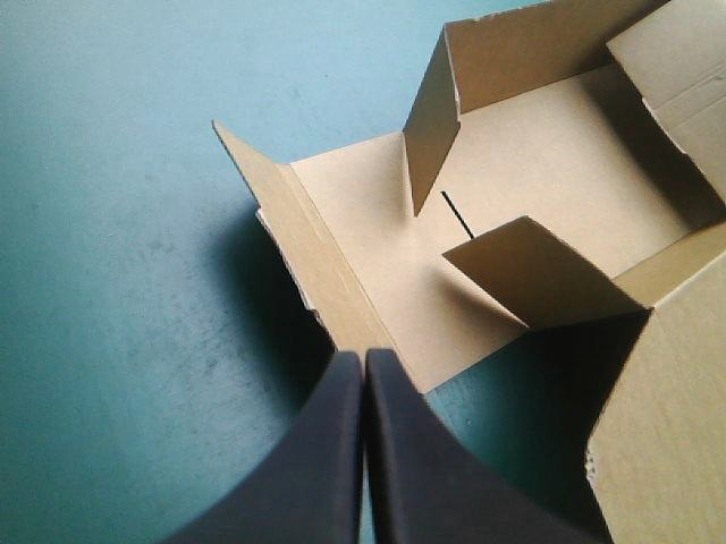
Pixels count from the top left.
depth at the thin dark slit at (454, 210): 43.6 cm.
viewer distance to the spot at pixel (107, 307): 32.4 cm.
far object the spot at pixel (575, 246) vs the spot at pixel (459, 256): The spot at pixel (575, 246).
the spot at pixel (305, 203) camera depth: 38.3 cm.
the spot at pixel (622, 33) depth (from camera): 49.4 cm.
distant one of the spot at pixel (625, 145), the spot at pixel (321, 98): The spot at pixel (625, 145).
